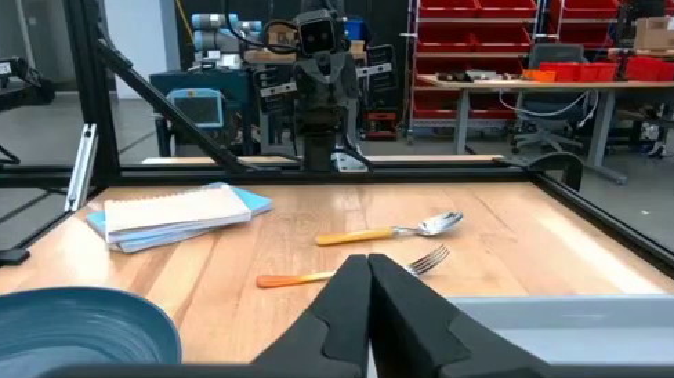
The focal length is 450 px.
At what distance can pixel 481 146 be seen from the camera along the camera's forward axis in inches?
151.54

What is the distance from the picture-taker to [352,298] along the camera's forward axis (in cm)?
7.8

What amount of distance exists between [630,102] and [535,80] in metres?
0.904

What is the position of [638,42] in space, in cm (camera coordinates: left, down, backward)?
(-223.7, -109.1, -337.3)

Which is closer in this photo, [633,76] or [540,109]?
[633,76]

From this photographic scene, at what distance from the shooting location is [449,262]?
1.619 ft

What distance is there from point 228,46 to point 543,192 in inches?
93.18

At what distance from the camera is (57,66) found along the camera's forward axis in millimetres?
4467

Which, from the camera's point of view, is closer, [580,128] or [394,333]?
[394,333]

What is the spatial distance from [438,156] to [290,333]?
833 mm

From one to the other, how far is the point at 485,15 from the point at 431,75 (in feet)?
2.089

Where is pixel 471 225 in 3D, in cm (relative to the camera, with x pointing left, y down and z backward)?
(-17.6, 4.8, -59.2)

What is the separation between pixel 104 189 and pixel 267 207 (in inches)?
11.71

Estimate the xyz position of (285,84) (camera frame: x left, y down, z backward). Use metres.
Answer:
(0.068, -0.136, -0.583)

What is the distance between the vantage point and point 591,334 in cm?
37.6

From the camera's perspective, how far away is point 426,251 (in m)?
0.519

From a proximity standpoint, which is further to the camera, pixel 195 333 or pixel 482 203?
pixel 482 203

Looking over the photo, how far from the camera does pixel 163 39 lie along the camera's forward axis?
14.959 ft

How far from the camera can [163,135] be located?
2.822 meters

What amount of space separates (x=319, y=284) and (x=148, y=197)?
1.039 ft

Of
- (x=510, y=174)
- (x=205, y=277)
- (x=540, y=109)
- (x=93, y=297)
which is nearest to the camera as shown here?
(x=93, y=297)

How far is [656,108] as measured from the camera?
3.554 meters

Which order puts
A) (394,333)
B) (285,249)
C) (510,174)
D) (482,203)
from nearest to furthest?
(394,333)
(285,249)
(482,203)
(510,174)
